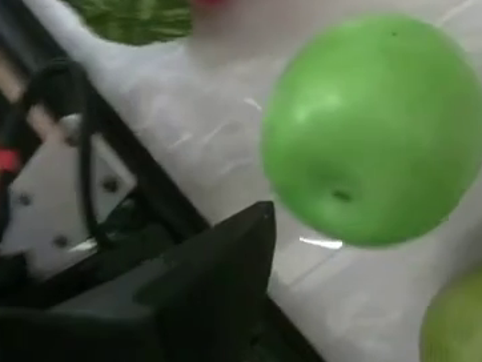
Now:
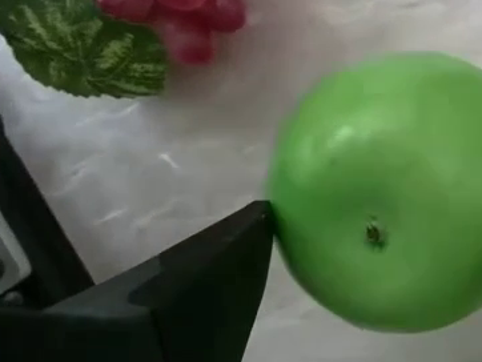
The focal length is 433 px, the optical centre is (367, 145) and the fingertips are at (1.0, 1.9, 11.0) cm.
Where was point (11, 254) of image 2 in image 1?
[119, 175]
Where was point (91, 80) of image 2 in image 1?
[140, 30]
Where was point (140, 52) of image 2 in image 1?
[167, 1]
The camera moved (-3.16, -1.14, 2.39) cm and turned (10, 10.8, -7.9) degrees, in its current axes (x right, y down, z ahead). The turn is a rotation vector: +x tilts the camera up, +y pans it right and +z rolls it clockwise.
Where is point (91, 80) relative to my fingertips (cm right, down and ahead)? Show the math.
Match in image 1: (140, 30)
Lens distortion: small
Without the rotation = (140, 30) rotated by (-10, -10.8, 7.9) degrees = (51, 61)
Disparity in x = 51 - 91 = -40 px
Pixels from centre = 51 - 367 = -316 px
Depth = (focal length * move right - pixels from centre * move ahead) / disparity = (433 * (-3.16) - (-316) * 2.39) / (-40) = (-1368.28 - (-755.24)) / (-40) = -613.04 / (-40) = 15.3 cm
Right of the camera = (x - centre x) * depth / focal length = (91 - 367) * 15.3 / 433 = -9.8 cm
Down from the camera = (y - centre y) * depth / focal length = (80 - 145) * 15.3 / 433 = -2.3 cm
From the fingertips = (right, down, depth) - fingertips = (-9.8, -2.3, 15.3) - (1.0, 1.9, 11.0) = (-10.8, -4.2, 4.3) cm
Would the fingertips close on that exact spot? no
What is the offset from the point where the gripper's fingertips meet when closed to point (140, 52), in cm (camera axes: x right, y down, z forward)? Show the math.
Match in image 1: (167, 1)
Lens distortion: small
Without the rotation = (167, 1) rotated by (-10, -10.8, 7.9) degrees = (90, 37)
Disparity in x = 90 - 140 = -50 px
Pixels from centre = 90 - 367 = -277 px
Depth = (focal length * move right - pixels from centre * move ahead) / disparity = (433 * (-3.16) - (-277) * 2.39) / (-50) = (-1368.28 - (-662.03)) / (-50) = -706.25 / (-50) = 14.1 cm
Right of the camera = (x - centre x) * depth / focal length = (140 - 367) * 14.1 / 433 = -7.4 cm
Down from the camera = (y - centre y) * depth / focal length = (52 - 145) * 14.1 / 433 = -3.0 cm
From the fingertips = (right, down, depth) - fingertips = (-7.4, -3.0, 14.1) - (1.0, 1.9, 11.0) = (-8.4, -4.9, 3.1) cm
Would the fingertips close on that exact spot? no
